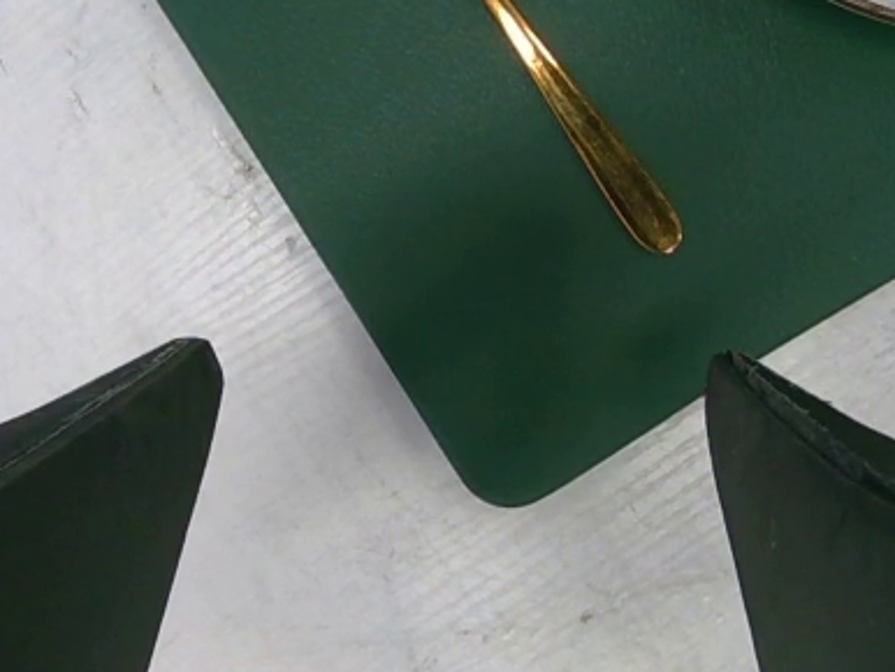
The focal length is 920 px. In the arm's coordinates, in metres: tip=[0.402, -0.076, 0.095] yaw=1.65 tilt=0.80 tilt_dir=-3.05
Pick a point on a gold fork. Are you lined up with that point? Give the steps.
Gold fork: pixel (624, 184)
Going straight down, the gripper lands at: (479, 308)
Error right in the picture: about 0.035 m
Error up in the picture: about 0.030 m
Picture right, in the arm's axes = (cos(yaw), sin(yaw)) = (cos(1.65), sin(1.65)) = (-0.079, 0.997)
Picture up, in the arm's axes = (-sin(yaw), cos(yaw)) = (-0.997, -0.079)
Move = error right * picture right + error up * picture up = 0.035 * (-0.079, 0.997) + 0.030 * (-0.997, -0.079) = (-0.033, 0.033) m
New position = tip + move = (0.402, -0.076) + (-0.033, 0.033) = (0.369, -0.043) m
Length of the move = sqrt((-0.033)^2 + 0.033^2) = 0.047 m
Lined up (within 0.02 m)? 0.047 >= 0.02, so no
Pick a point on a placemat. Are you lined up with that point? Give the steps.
Placemat: pixel (826, 144)
Going straight down, the gripper lands at: (479, 308)
Error right in the picture: about 0.083 m
Error up in the picture: about 0.041 m
Picture right, in the arm's axes = (cos(yaw), sin(yaw)) = (cos(1.65), sin(1.65)) = (-0.079, 0.997)
Picture up, in the arm's axes = (-sin(yaw), cos(yaw)) = (-0.997, -0.079)
Move = error right * picture right + error up * picture up = 0.083 * (-0.079, 0.997) + 0.041 * (-0.997, -0.079) = (-0.047, 0.080) m
New position = tip + move = (0.402, -0.076) + (-0.047, 0.080) = (0.355, 0.004) m
Length of the move = sqrt((-0.047)^2 + 0.080^2) = 0.093 m
Lined up (within 0.02 m)? 0.093 >= 0.02, so no
